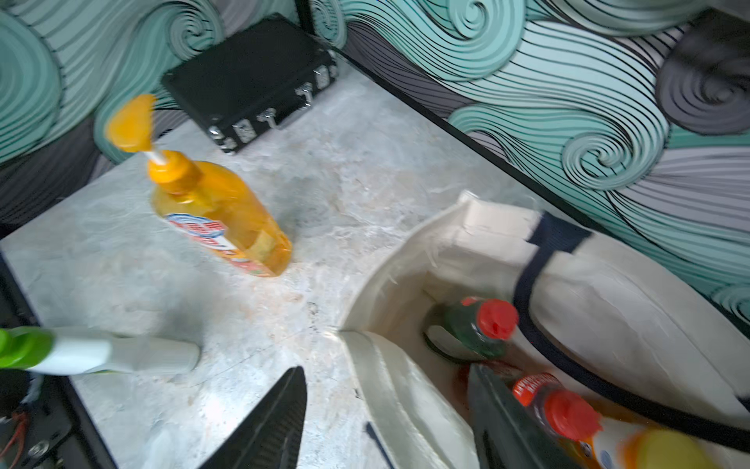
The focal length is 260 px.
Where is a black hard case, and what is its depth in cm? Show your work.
Pixel: (250, 77)
Edge pixels: (191, 118), (317, 41)
Size in the image = √((317 - 191)² + (118 - 41)²) = 148 px
Physical size ≈ 29.8 cm
Distance from the camera = focal length × physical size / size in the image = 260 × 29.8 / 148 = 52.4 cm
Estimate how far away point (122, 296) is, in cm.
41.2
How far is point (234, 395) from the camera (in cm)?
36.5
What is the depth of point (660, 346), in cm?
20.1
